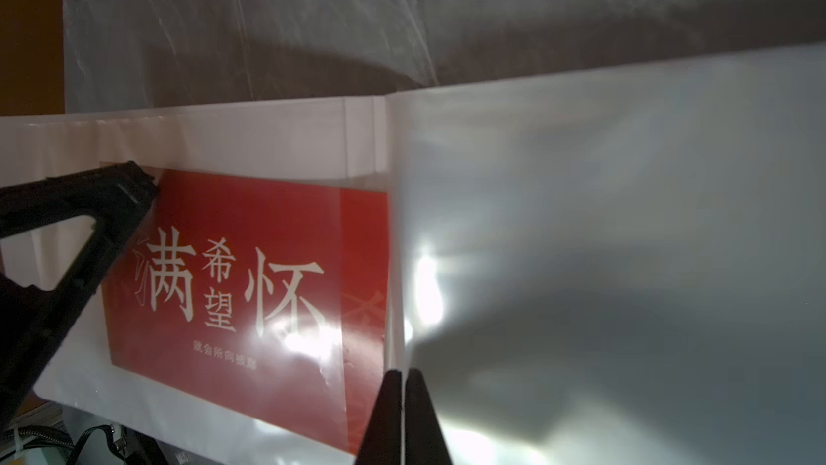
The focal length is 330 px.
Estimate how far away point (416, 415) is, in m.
0.075
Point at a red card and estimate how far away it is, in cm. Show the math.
Location: (245, 288)
Opposite edges: (233, 409), (259, 179)
Apparent size = sqrt((259 - 233)^2 + (409 - 179)^2) = 231 px
Physical size ≈ 9.2 cm
Distance from the camera = focal length * physical size / apparent size = 330 * 9.2 / 231 = 13.1 cm
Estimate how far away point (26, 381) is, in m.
0.099
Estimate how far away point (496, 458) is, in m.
0.106
